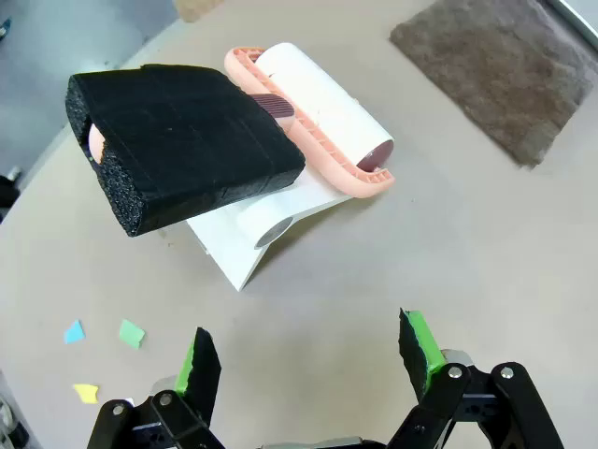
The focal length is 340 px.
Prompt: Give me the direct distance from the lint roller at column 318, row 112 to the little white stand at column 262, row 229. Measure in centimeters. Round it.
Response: Approximately 8 centimeters.

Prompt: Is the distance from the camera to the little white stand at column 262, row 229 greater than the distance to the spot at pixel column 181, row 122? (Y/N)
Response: Y.

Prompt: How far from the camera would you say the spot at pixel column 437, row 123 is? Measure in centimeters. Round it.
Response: Roughly 24 centimeters from the viewpoint.

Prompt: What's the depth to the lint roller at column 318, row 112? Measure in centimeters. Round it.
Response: Around 19 centimeters.

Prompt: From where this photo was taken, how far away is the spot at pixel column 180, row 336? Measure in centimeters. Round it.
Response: Roughly 25 centimeters from the viewpoint.

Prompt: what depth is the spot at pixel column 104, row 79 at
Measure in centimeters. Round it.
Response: The depth is 11 centimeters.

